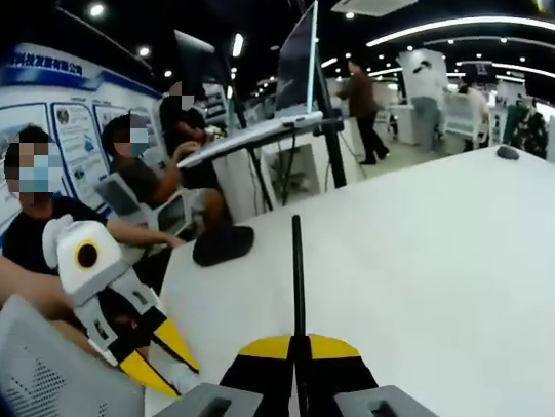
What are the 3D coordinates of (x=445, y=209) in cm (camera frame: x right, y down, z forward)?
(25.2, -0.6, 25.7)

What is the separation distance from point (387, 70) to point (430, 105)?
2.625 m

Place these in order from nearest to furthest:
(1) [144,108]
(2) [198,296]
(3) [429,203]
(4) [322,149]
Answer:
1. (2) [198,296]
2. (3) [429,203]
3. (4) [322,149]
4. (1) [144,108]

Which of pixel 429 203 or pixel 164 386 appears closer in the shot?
pixel 164 386

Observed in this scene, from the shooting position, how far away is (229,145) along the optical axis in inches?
13.70

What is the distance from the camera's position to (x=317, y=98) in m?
0.495

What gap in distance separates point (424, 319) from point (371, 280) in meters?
0.069

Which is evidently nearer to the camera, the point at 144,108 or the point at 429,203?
the point at 429,203

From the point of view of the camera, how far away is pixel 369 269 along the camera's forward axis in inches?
8.11

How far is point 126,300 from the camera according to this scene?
156 mm

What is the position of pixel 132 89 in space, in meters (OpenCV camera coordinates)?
(-2.434, -2.050, 2.653)

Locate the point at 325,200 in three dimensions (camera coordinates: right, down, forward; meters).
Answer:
(0.086, -0.014, 0.382)

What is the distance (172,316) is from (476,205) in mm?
461

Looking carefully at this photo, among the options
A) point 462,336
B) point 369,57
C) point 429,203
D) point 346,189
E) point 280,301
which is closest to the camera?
point 462,336

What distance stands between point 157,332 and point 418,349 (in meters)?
0.205

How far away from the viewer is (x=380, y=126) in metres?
4.126

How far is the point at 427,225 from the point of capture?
9.41 inches

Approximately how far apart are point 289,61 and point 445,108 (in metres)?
2.917

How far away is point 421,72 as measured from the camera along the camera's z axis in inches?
96.14

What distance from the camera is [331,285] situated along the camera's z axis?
0.666ft

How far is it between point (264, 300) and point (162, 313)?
0.103 metres

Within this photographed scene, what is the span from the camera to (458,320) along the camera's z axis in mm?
114
